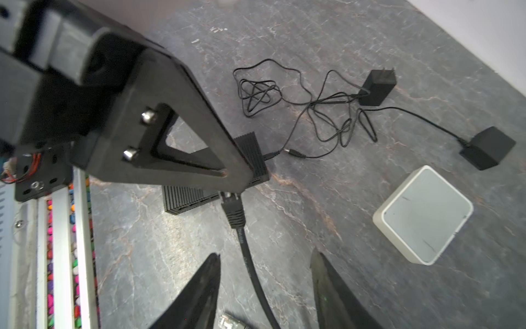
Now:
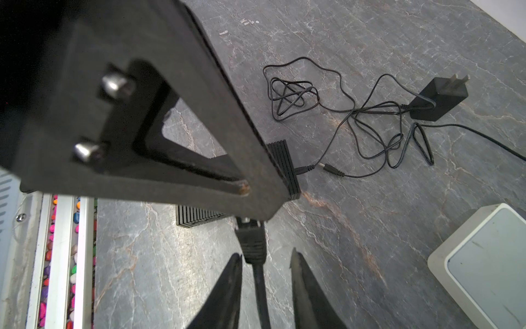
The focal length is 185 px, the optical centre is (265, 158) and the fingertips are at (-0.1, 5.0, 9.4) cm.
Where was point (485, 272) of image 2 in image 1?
[410, 218]
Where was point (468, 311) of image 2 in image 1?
[401, 250]
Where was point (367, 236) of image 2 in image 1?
[326, 203]
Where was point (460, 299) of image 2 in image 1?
[395, 241]
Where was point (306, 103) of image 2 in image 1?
[272, 99]
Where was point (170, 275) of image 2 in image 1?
[163, 255]
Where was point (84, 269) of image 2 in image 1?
[85, 261]
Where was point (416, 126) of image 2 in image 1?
[361, 111]
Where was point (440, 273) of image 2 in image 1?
[380, 224]
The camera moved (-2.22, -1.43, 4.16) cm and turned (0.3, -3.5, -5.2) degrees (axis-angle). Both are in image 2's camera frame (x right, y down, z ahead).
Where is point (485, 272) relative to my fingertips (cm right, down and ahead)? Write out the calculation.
Same point in image 1: (410, 218)
Lens distortion: small
Corrected for the turn = (410, 218) rotated by (-0.3, 3.5, 5.2) degrees = (423, 236)
Shift in x = 423 - 485 = -62 px
Pixels from centre = 423 - 265 = 158 px
Depth = (focal length * move right - pixels from centre * move ahead) / shift = (185 * (-2.22) - 158 * 4.16) / (-62) = (-410.7 - 657.28) / (-62) = -1067.98 / (-62) = 17.2 cm
Right of the camera ~ 20.5 cm
Down from the camera ~ 10.0 cm
From the fingertips = (right, down, depth) - fingertips = (20.5, 10.0, 17.2) - (-0.1, 5.0, 9.4) = (20.6, 5.0, 7.8) cm
Would the fingertips close on that exact spot? no
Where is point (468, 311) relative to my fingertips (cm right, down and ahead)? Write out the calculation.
Same point in image 1: (401, 250)
Lens distortion: small
Corrected for the turn = (401, 250) rotated by (-0.3, 3.5, 5.2) degrees = (410, 269)
Shift in x = 410 - 468 = -58 px
Pixels from centre = 410 - 265 = 145 px
Depth = (focal length * move right - pixels from centre * move ahead) / shift = (185 * (-2.22) - 145 * 4.16) / (-58) = (-410.7 - 603.2) / (-58) = -1013.9 / (-58) = 17.5 cm
Right of the camera ~ 19.2 cm
Down from the camera ~ 13.7 cm
From the fingertips = (right, down, depth) - fingertips = (19.2, 13.7, 17.5) - (-0.1, 5.0, 9.4) = (19.3, 8.7, 8.1) cm
Would the fingertips close on that exact spot? no
